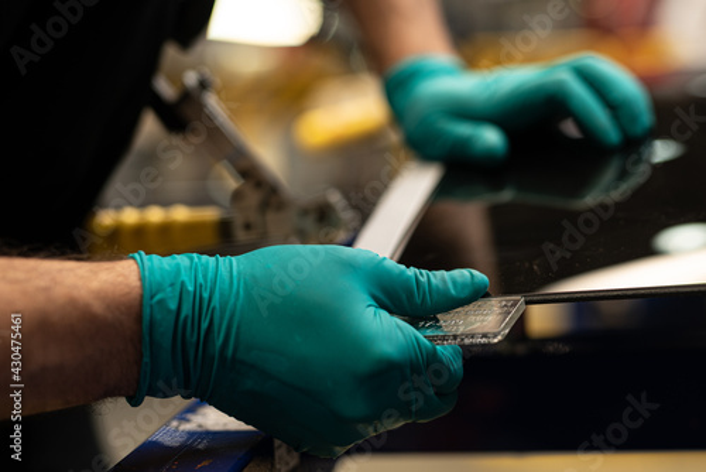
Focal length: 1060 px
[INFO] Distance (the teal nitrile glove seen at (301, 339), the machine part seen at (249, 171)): 316 millimetres
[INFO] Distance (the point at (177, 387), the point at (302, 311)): 78 millimetres
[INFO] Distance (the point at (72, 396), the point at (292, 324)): 117 millimetres
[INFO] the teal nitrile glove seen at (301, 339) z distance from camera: 541 millimetres
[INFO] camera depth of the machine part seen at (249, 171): 834 millimetres
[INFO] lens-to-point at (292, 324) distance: 543 millimetres
